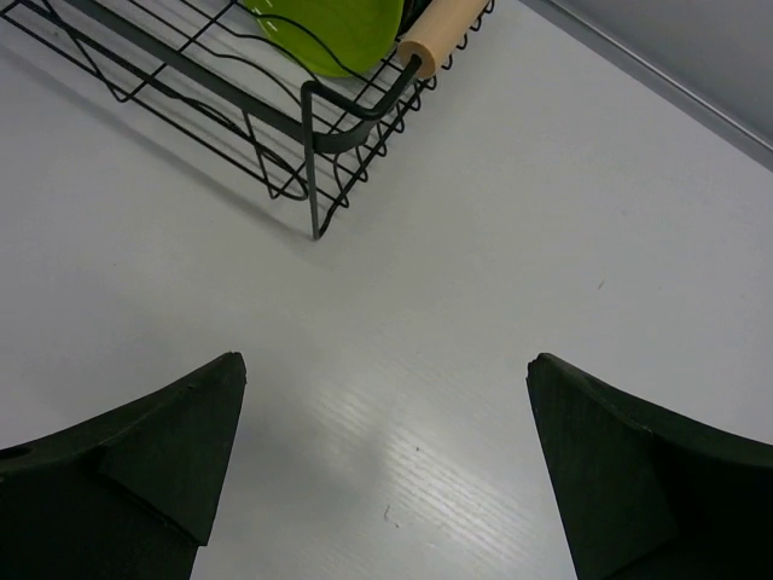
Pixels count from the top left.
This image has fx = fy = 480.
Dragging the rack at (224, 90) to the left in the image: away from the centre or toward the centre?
away from the centre
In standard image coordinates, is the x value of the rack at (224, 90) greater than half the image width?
no
